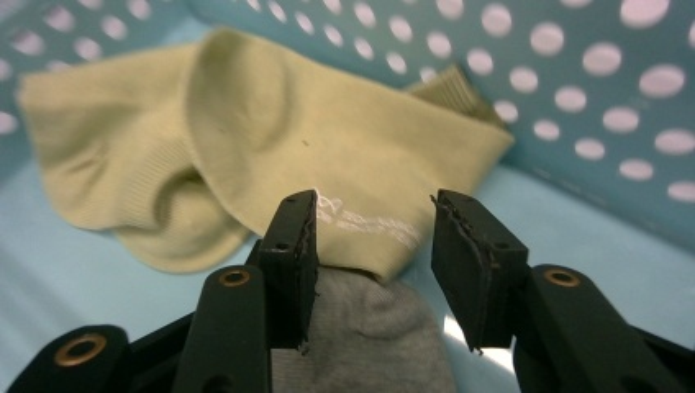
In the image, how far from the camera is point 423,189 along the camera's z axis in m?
0.12

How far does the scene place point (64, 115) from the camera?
13.4 cm

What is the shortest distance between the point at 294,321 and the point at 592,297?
0.180 feet

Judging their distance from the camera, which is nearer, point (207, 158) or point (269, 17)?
point (207, 158)

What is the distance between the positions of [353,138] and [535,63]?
65 millimetres

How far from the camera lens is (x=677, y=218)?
0.390 ft

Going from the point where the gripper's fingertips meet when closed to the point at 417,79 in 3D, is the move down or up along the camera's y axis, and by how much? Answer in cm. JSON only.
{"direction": "up", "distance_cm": 5.2}

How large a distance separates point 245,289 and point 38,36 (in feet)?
0.48

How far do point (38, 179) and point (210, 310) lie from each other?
0.14 meters

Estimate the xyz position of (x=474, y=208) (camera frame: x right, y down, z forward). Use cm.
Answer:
(3.2, 0.3, 8.8)

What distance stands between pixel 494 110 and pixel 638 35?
0.05 metres

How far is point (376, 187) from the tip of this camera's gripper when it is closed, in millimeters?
15

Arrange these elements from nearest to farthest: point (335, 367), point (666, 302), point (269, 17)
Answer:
1. point (335, 367)
2. point (666, 302)
3. point (269, 17)

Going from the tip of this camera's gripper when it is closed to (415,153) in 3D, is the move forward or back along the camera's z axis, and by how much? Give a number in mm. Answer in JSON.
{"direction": "forward", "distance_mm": 21}

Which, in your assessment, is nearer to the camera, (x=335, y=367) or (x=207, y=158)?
(x=335, y=367)

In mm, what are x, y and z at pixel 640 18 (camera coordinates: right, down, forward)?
(69, -42, 83)

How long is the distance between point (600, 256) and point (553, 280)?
7.9cm

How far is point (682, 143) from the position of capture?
99 millimetres

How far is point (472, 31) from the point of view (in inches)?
4.33

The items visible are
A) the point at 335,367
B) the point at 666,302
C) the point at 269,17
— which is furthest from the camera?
the point at 269,17

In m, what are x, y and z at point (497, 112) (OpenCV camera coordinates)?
(0.055, -0.030, 0.128)

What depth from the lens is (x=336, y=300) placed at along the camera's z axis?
9.8 cm

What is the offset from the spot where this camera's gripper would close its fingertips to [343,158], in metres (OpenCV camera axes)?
(-0.010, -0.021, 0.022)

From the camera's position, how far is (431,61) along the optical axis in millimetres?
128

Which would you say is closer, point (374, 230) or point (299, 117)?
point (374, 230)

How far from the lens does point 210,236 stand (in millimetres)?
129

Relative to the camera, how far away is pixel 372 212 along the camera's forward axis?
0.12m
